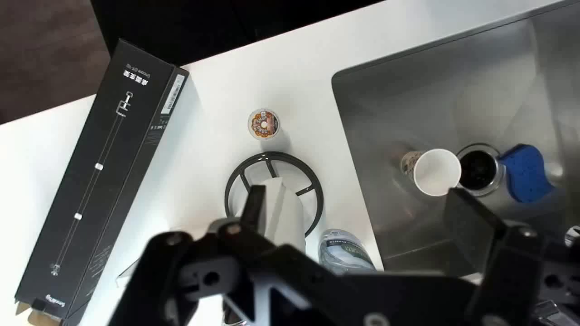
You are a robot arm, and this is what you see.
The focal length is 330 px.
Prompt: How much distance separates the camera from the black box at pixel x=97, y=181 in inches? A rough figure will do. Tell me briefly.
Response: The black box at pixel x=97, y=181 appears at a camera distance of 19 in.

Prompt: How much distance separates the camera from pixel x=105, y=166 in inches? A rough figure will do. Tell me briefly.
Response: Pixel x=105, y=166 appears at a camera distance of 19 in.

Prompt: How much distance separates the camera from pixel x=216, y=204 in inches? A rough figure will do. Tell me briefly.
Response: Pixel x=216, y=204 appears at a camera distance of 22 in.

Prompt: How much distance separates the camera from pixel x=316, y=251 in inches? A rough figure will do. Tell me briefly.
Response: Pixel x=316, y=251 appears at a camera distance of 22 in.

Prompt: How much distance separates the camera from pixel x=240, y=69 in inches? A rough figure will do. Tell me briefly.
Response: Pixel x=240, y=69 appears at a camera distance of 21 in.

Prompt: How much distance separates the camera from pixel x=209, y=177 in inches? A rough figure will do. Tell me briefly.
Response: Pixel x=209, y=177 appears at a camera distance of 22 in.

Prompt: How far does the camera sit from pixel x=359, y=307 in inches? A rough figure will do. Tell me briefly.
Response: Measured from the camera, pixel x=359, y=307 is 3 in away.

